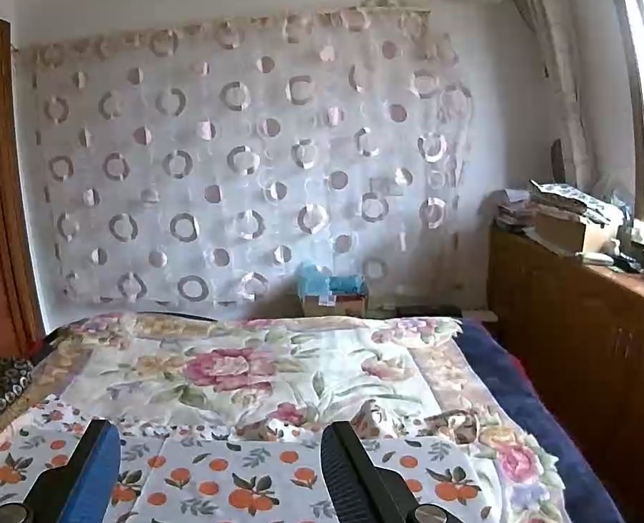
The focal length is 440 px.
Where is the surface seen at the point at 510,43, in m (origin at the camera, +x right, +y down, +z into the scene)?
(1.076, -1.187, 2.059)

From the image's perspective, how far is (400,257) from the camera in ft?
7.303

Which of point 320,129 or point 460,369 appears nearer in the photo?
point 460,369

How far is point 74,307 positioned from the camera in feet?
7.012

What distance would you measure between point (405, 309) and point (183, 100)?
1.479 m

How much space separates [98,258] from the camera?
2106 mm

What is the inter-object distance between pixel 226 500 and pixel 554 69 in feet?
7.474

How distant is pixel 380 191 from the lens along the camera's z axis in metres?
2.157

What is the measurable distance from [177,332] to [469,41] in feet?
6.578

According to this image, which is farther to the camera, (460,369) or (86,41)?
(86,41)

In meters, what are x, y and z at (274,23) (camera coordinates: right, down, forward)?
(-0.168, -1.167, 1.956)

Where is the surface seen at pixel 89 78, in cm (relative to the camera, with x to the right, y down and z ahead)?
(-111.8, -98.3, 192.3)

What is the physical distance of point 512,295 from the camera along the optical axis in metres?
2.017

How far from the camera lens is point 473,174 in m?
2.179

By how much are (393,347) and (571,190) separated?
3.596 feet

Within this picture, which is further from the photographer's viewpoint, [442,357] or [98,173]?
[98,173]

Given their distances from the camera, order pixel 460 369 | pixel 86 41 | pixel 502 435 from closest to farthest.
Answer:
pixel 502 435, pixel 460 369, pixel 86 41

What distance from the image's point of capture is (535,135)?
2172mm

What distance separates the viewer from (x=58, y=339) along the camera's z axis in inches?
50.76

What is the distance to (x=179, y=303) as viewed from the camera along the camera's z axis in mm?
2183

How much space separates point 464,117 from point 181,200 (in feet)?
4.871

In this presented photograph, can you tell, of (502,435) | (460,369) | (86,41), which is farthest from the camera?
(86,41)

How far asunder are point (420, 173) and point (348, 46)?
27.76 inches
